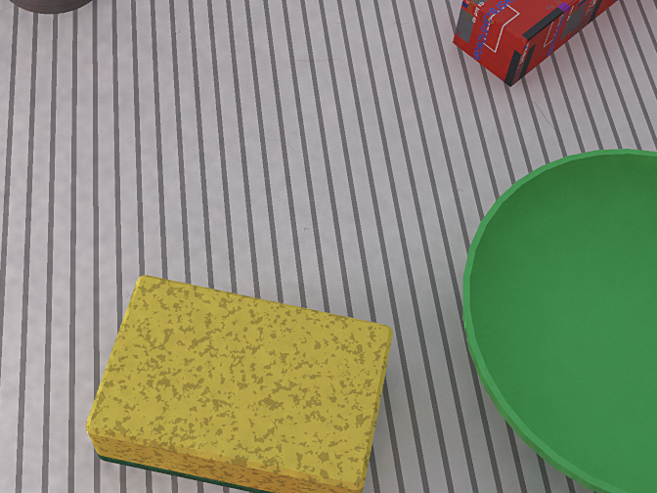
[request] Quick one: depth of the bowl at (639, 324)? Answer in m. Leave out the unit.
[reply] 0.459
[request] Quick one: depth of the sponge at (240, 391)? Answer in m. Leave out the unit.
[reply] 0.395
[request] Quick one: depth of pixel (190, 205)? Answer in m. Leave out the unit.
[reply] 0.483
[request] Quick one: depth of pixel (577, 13)? Answer in m. Leave out the unit.
[reply] 0.534
[request] Quick one: depth of pixel (51, 45)? Answer in m. Leave out the unit.
[reply] 0.531
[request] Quick one: depth of pixel (315, 222)? Answer in m. Leave out the unit.
[reply] 0.482
